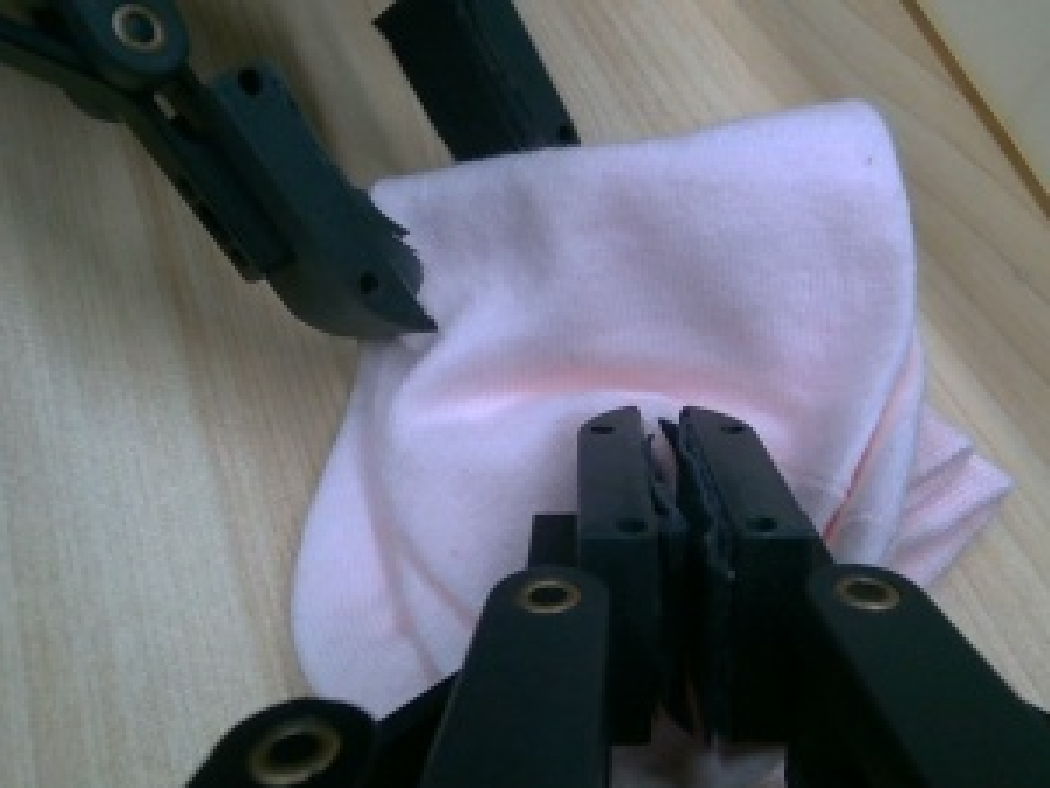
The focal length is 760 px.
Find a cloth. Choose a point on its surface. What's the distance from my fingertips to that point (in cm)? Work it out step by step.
Where the fingertips would meet: at (653, 478), depth ~ 11.2 cm
Cloth: at (673, 271), depth ~ 9.5 cm
Ahead = object depth - fingertip depth = 9.5 - 11.2 = -1.7 cm
Right of the fingertips ~ 0.1 cm
Down from the fingertips ~ -2.7 cm
Straight-line distance = sqrt(ahead**2 + right**2 + down**2) = sqrt((-1.7)**2 + 0.1**2 + (-2.7)**2) = 3.2 cm
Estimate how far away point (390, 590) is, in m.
0.090
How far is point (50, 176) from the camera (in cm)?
13.4
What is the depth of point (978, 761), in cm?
4.9
